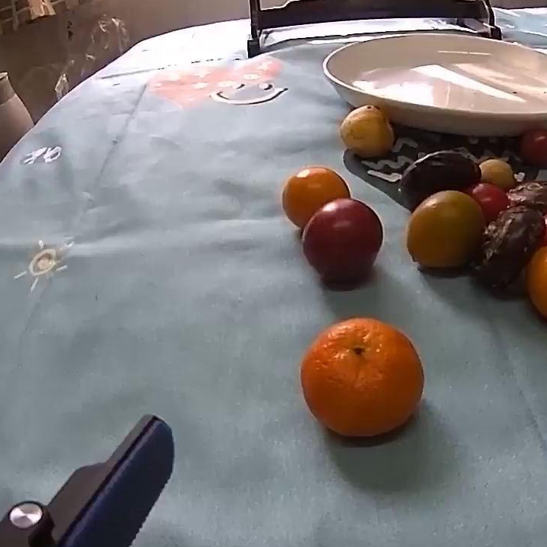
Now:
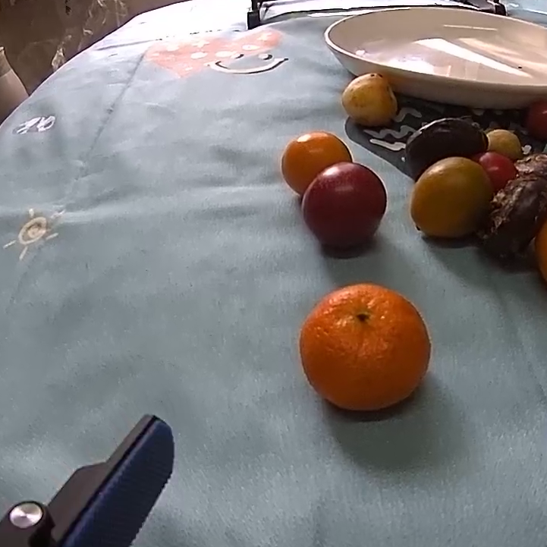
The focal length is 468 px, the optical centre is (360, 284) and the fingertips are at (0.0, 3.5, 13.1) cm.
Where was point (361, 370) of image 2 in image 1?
[358, 399]
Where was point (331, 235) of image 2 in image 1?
[330, 269]
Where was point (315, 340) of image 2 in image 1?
[315, 372]
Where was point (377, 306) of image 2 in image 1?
[372, 340]
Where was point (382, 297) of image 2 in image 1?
[378, 331]
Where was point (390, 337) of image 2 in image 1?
[385, 368]
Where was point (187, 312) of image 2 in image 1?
[194, 343]
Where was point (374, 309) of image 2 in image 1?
[370, 342]
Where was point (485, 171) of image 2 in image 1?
[478, 202]
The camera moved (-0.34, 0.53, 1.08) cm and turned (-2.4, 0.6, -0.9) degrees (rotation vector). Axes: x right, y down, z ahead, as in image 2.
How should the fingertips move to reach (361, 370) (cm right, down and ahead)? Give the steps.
In image 1: (358, 399)
Lens distortion: small
Without the rotation = (358, 399) rotated by (2.4, -0.6, 0.9) degrees = (352, 378)
Parallax in x = 352 - 361 = -9 px, too small to triangulate
Depth by eye ~ 14.4 cm
Right of the camera = (x - centre x) * depth / focal length = (361 - 360) * 14.4 / 468 = 0.0 cm
Down from the camera = (y - centre y) * depth / focal length = (370 - 284) * 14.4 / 468 = 2.6 cm
From the fingertips = (right, down, depth) - fingertips = (0.0, 2.6, 14.4) - (0.0, 3.5, 13.1) = (0.0, -0.9, 1.3) cm
Would the fingertips close on that exact spot? no
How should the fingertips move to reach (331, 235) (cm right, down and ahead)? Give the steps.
In image 1: (330, 269)
Lens distortion: small
Without the rotation = (330, 269) rotated by (2.4, -0.6, 0.9) degrees = (325, 249)
Parallax in y = 249 - 235 = 14 px
Pixels from centre = 249 - 284 = -35 px
Depth = (focal length * move down - pixels from centre * move ahead) / parallax = (468 * 0.53 - (-35) * 1.08) / 14 = (248.04 - (-37.8)) / 14 = 285.84 / 14 = 20.4 cm
Right of the camera = (x - centre x) * depth / focal length = (331 - 360) * 20.4 / 468 = -1.3 cm
Down from the camera = (y - centre y) * depth / focal length = (235 - 284) * 20.4 / 468 = -2.1 cm
From the fingertips = (right, down, depth) - fingertips = (-1.3, -2.1, 20.4) - (0.0, 3.5, 13.1) = (-1.3, -5.6, 7.3) cm
Would the fingertips close on that exact spot? no
